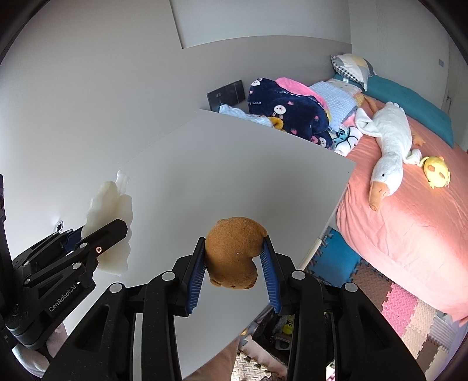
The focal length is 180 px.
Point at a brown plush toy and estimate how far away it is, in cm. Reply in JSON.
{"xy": [234, 240], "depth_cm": 9.9}
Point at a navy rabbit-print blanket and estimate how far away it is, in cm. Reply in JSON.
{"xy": [303, 117], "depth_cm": 47.5}
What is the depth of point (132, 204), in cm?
30.9
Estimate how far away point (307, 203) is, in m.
0.25
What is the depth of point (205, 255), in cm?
10.3
